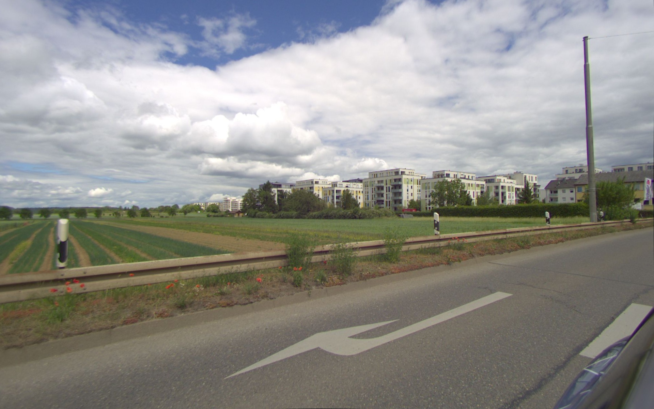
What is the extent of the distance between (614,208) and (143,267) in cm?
2741

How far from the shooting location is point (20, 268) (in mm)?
15067

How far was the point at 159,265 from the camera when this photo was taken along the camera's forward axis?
16708 millimetres

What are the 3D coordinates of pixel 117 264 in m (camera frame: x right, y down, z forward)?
(-10.41, 3.13, 17.15)

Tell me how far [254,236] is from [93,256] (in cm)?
1800

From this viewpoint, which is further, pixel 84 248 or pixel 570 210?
pixel 570 210

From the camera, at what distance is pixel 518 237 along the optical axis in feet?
36.8

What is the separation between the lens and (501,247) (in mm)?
9749

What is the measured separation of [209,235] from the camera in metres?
38.4

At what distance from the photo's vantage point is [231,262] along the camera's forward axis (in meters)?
16.5

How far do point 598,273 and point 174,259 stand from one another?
59.3 ft

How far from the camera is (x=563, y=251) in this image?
10.5 metres

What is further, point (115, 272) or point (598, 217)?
point (598, 217)

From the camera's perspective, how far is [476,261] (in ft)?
28.0

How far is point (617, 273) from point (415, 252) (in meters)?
4.25

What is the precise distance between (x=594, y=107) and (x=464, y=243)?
51.0 ft

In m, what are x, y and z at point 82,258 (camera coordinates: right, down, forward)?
(-14.64, 3.39, 20.60)

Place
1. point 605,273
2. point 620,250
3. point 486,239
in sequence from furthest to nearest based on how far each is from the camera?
point 620,250 > point 486,239 > point 605,273

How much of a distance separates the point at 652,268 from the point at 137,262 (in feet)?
63.3

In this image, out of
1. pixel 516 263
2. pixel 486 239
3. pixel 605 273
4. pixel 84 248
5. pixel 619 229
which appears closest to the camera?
pixel 605 273

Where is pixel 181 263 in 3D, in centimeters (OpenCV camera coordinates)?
(-732, 313, 1750)

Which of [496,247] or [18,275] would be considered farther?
[18,275]

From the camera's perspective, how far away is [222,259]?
1855 centimetres
